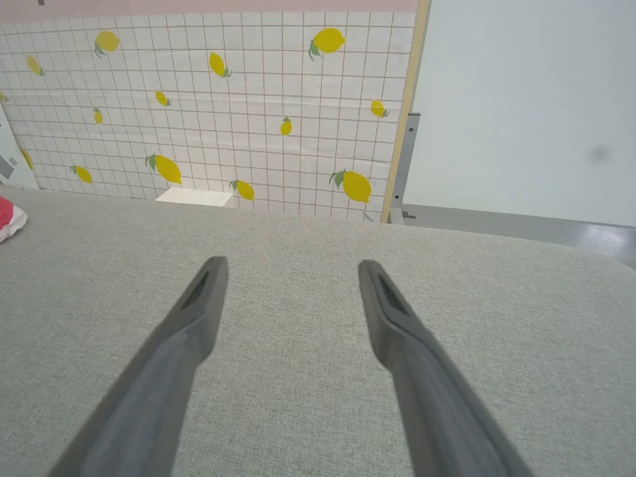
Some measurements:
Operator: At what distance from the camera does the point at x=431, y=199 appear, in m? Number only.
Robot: 1.103
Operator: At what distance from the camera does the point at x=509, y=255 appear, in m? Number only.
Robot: 0.410
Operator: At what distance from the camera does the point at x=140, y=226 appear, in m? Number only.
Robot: 0.398
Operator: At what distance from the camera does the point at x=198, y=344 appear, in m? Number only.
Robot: 0.080
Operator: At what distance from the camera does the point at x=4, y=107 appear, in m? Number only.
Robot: 0.925
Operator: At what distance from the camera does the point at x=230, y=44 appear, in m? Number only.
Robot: 0.772
